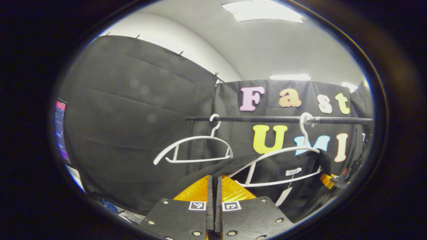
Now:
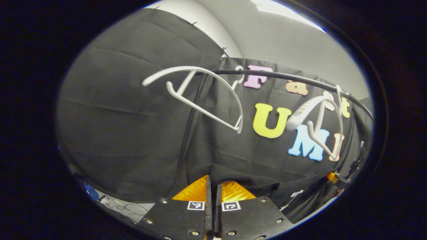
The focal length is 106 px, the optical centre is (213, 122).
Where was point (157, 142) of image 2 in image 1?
[169, 170]
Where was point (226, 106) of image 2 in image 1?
[226, 134]
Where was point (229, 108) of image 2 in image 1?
[229, 135]
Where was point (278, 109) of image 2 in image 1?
[274, 127]
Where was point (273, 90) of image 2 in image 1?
[267, 109]
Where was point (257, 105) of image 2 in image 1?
[254, 127]
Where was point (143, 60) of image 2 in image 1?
[145, 100]
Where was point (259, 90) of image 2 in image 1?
[254, 112]
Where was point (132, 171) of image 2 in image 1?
[148, 195]
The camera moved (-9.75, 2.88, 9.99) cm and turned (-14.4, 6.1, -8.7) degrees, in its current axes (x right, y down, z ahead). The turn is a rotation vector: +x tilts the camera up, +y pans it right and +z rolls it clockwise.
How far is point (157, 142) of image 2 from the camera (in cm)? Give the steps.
Match in image 1: (169, 170)
Lens distortion: too large to triangulate
Depth by eye ~ 81.4 cm
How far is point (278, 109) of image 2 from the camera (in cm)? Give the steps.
Match in image 1: (274, 127)
Lens distortion: too large to triangulate
Depth by eye ~ 76.2 cm
